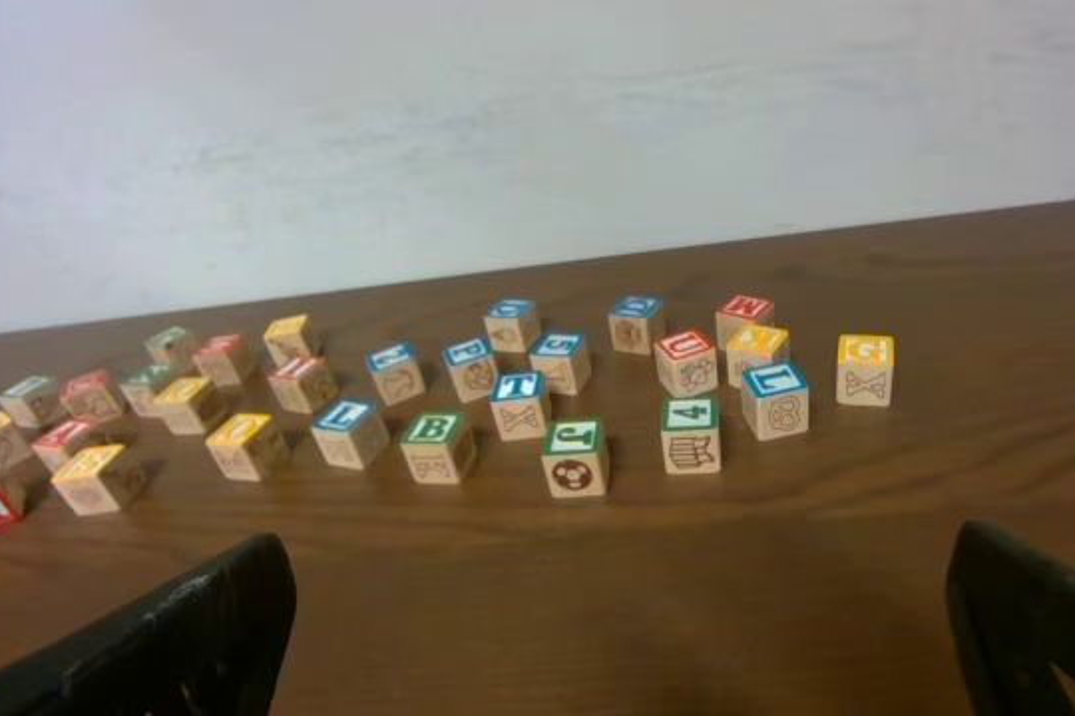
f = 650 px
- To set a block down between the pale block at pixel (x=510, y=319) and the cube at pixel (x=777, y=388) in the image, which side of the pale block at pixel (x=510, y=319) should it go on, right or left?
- Right
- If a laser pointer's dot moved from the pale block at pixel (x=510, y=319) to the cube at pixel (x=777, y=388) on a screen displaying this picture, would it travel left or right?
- Right
